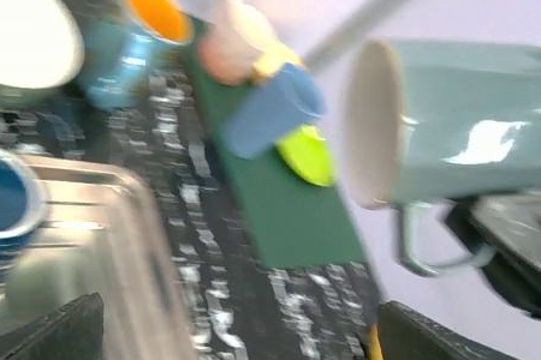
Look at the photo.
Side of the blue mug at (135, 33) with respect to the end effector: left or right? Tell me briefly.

To bring the tool in line with the blue mug at (135, 33), nudge it left.

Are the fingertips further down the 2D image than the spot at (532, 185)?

Yes.

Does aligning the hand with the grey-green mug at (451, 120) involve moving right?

yes

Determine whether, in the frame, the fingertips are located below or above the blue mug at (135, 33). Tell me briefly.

In the frame, the fingertips are below the blue mug at (135, 33).

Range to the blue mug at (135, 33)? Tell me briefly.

Seen from the camera, the blue mug at (135, 33) lies at a depth of 0.448 m.

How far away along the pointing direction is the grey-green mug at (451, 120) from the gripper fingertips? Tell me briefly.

To be level with the grey-green mug at (451, 120), the gripper must still advance 0.086 m.

